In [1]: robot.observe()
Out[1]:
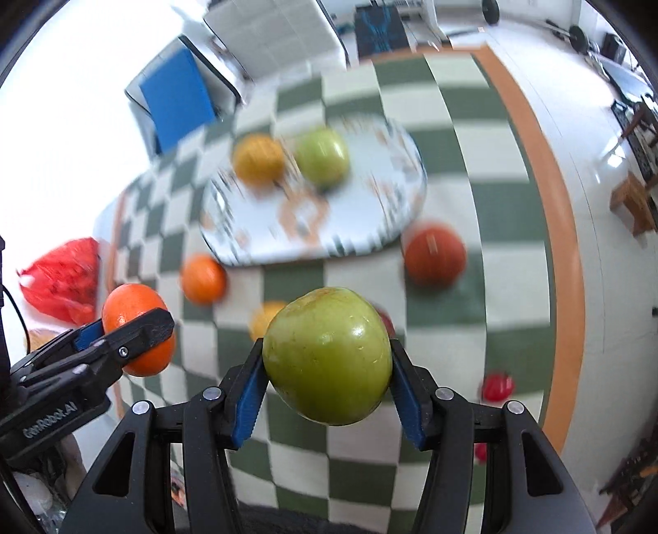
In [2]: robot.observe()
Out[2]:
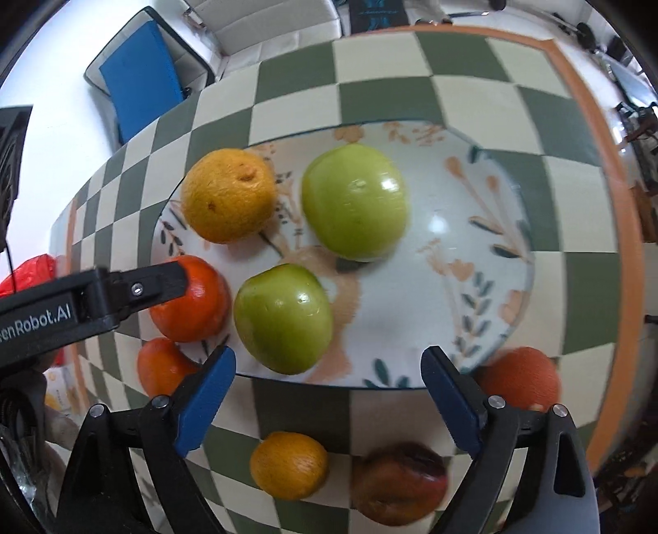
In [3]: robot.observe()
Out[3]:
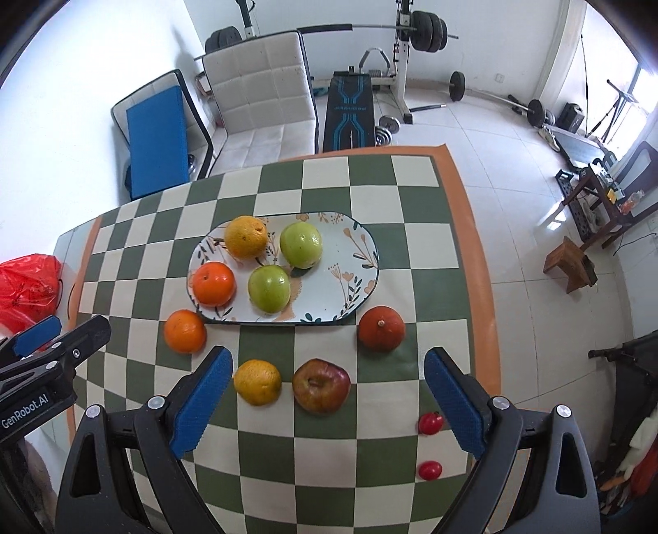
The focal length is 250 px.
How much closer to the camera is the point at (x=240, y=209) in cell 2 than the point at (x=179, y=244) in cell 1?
0.258 m
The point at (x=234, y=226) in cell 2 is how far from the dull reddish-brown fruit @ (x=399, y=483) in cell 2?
~0.168 m
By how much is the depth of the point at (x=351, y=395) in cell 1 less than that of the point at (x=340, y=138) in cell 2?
0.053 m
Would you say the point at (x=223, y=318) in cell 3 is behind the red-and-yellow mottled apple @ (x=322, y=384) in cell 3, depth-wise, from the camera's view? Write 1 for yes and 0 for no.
1
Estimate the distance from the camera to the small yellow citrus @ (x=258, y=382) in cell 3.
~0.256 m
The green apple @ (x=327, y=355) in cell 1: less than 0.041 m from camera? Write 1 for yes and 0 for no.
0
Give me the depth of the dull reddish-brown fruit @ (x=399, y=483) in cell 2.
~0.101 m
